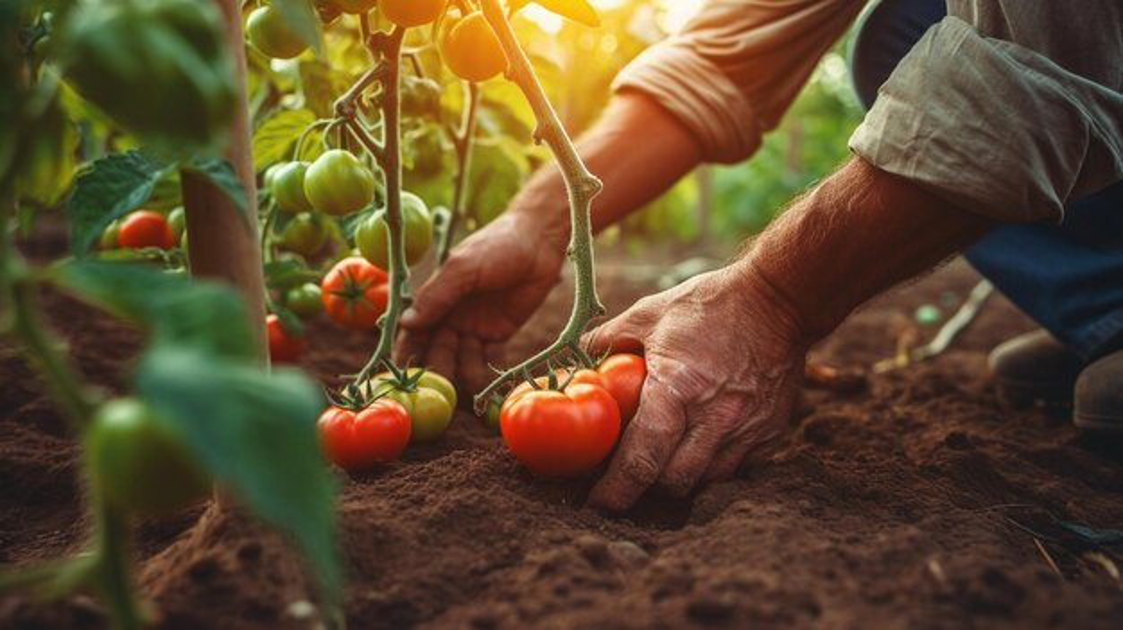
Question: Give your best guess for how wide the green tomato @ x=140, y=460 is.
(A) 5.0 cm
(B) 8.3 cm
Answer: A

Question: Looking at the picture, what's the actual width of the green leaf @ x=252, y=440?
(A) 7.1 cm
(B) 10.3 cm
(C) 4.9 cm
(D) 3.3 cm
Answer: C

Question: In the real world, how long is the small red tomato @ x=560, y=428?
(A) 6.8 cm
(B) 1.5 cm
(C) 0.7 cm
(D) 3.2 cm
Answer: A

